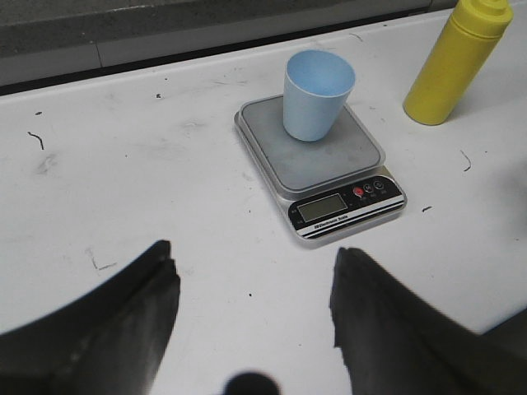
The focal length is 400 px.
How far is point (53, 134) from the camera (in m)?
0.488
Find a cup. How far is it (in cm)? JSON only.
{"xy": [319, 82], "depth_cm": 46.1}
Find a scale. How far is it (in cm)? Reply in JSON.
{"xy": [332, 187], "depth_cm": 46.0}
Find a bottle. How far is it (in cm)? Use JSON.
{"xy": [474, 28], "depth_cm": 45.7}
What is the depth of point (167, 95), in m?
0.548
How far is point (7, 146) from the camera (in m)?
0.471
